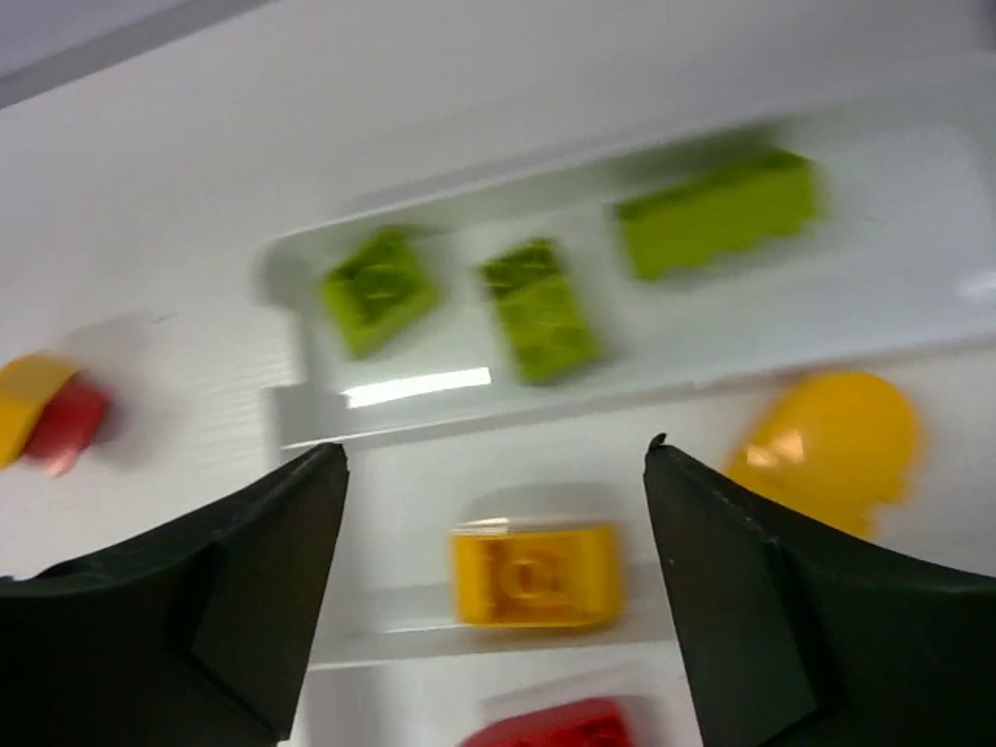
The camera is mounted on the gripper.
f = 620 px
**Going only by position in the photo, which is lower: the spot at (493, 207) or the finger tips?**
The finger tips

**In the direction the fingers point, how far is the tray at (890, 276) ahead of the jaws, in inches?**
About 3.2 in

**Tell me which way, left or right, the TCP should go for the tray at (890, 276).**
Right

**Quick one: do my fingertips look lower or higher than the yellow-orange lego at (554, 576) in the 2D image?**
Higher

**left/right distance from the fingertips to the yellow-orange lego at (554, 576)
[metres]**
Right by 0.021 m

